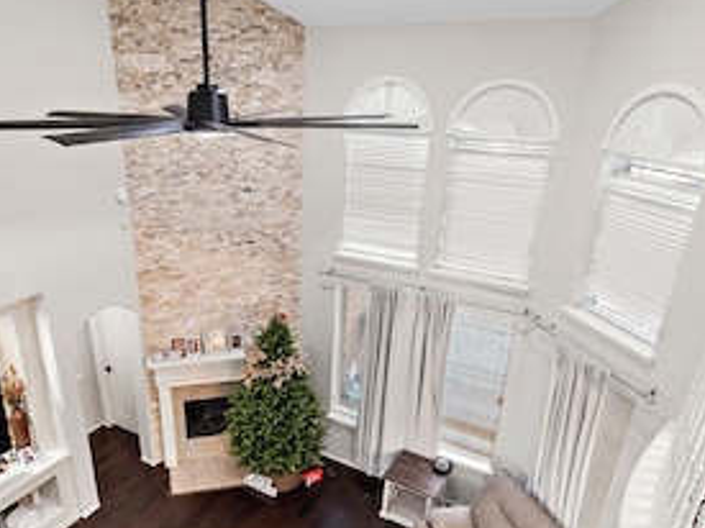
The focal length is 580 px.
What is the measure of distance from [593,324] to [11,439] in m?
4.83

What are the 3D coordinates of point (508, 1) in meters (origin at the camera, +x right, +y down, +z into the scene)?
(1.06, -1.84, 4.60)

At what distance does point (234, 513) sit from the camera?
5.41m

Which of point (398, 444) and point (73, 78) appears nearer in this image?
point (73, 78)

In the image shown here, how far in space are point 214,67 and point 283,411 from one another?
3.21 metres

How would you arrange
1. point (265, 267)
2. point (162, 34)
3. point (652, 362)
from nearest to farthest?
point (652, 362)
point (162, 34)
point (265, 267)

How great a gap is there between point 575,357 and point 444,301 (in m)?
1.29

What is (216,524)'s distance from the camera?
5240 millimetres

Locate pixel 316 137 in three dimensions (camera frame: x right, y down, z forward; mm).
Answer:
(-406, -1165, 5725)

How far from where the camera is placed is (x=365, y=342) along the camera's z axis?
19.4 feet

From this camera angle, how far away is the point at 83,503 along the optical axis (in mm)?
5060

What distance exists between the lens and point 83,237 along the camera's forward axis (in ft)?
15.1

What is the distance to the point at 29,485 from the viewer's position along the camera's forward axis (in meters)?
4.52

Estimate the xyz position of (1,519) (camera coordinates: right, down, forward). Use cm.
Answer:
(-316, 229, 461)

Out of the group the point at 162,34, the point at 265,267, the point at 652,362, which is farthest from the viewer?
the point at 265,267

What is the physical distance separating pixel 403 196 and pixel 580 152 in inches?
61.0

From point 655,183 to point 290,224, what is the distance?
3154 millimetres

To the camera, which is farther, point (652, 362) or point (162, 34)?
point (162, 34)

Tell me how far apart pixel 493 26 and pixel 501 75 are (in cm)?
36

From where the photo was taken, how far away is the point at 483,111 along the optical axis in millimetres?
5160

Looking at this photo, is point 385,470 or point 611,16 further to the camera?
point 385,470

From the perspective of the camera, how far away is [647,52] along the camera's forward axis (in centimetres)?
408

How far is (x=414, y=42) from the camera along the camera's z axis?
5221mm
